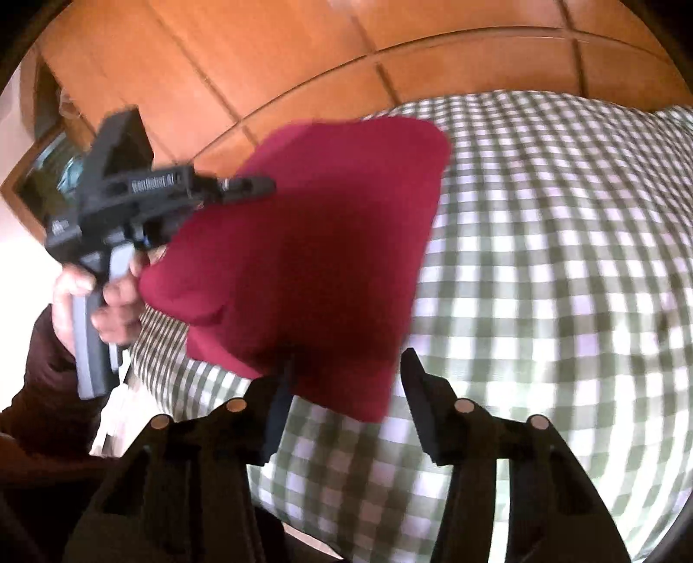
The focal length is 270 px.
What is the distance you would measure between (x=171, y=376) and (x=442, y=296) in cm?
35.0

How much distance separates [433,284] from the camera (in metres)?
0.180

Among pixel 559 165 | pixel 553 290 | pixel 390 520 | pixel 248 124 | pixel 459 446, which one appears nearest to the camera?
pixel 459 446

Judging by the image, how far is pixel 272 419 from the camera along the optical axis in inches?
3.05

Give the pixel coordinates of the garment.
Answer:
[312, 243]

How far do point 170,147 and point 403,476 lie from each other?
107.0 cm

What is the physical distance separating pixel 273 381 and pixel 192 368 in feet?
0.835

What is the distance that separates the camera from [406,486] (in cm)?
11.6

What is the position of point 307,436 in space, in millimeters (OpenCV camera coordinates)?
(-25, 96, 162)

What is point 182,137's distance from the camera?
2.139 ft

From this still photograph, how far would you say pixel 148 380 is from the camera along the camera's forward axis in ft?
1.109

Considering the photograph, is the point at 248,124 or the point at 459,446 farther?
the point at 248,124

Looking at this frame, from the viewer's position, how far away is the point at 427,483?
112 millimetres

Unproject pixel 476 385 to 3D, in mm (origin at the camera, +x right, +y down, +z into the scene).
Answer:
(73, 50, 130)

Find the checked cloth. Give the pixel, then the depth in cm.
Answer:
[541, 282], 13.8 cm

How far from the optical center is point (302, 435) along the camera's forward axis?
0.165 meters

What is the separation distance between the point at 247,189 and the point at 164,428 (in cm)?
16.5

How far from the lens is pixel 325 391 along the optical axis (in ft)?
0.549

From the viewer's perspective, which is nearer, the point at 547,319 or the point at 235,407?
the point at 235,407
